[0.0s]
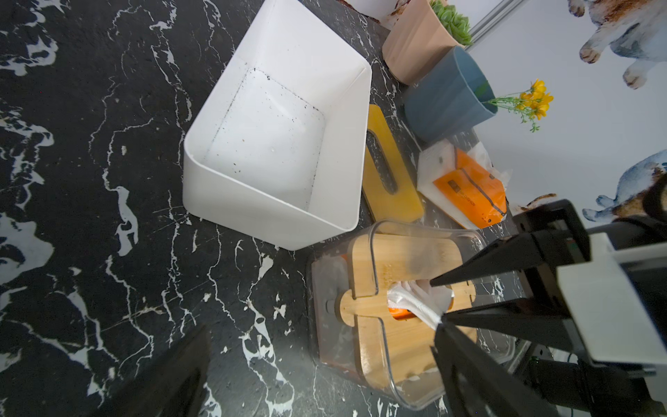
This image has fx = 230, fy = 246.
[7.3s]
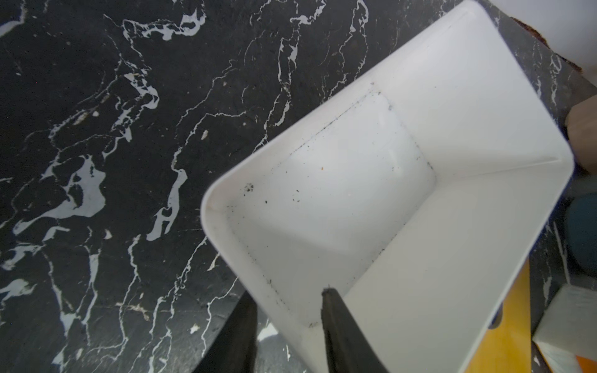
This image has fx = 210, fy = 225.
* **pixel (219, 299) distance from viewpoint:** 15.2 cm.
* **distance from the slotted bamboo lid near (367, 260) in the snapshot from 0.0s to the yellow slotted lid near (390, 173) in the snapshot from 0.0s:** 23.1 cm.
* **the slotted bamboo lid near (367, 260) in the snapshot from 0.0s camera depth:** 18.8 cm.
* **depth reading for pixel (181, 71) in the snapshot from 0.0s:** 24.2 cm.
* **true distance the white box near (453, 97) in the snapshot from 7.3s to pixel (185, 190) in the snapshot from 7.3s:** 22.8 cm.
